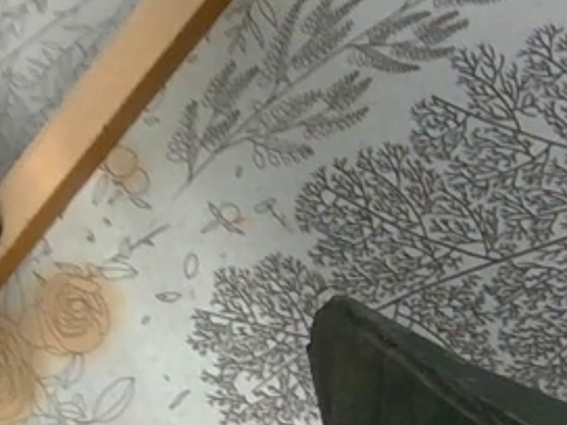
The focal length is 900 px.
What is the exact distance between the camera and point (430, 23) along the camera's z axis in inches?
9.54

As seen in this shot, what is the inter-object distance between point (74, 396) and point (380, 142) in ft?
0.41

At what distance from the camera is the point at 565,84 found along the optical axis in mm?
237

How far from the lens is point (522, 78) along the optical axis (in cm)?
23.9

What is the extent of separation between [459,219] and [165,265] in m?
0.08

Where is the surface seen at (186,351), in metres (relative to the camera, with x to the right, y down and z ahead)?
(-0.030, 0.042, 0.273)

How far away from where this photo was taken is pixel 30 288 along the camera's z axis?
28.5 centimetres

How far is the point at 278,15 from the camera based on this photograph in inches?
9.91

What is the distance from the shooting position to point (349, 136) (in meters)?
0.25

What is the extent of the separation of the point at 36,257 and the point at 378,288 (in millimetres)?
106

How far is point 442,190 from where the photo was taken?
9.74 inches

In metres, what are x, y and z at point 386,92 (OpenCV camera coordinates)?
(0.025, -0.031, 0.247)

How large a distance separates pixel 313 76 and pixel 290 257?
50 mm

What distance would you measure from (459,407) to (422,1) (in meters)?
0.16

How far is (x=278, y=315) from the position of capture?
26.4 centimetres

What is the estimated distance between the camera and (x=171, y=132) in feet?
0.87

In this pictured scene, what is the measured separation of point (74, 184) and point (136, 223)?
2.2 centimetres

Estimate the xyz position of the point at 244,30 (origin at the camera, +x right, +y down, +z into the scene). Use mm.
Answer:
(-11, -50, 254)
